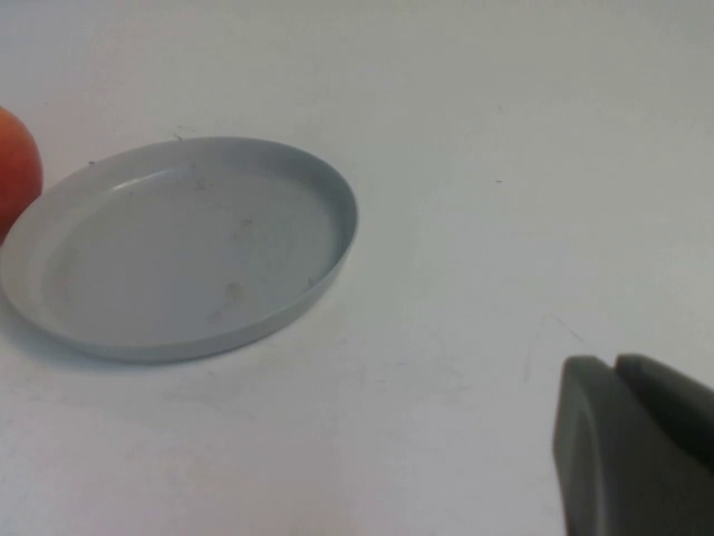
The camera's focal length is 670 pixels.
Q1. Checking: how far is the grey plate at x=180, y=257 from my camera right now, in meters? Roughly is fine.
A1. 0.36

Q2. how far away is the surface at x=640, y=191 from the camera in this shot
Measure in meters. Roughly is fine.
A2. 0.41

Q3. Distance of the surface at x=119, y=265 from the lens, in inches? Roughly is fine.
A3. 14

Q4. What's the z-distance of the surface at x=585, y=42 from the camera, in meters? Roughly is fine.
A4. 0.58

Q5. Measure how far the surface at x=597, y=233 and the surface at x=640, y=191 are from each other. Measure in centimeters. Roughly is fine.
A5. 6

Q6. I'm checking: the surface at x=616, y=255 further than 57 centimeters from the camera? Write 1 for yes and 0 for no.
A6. 0

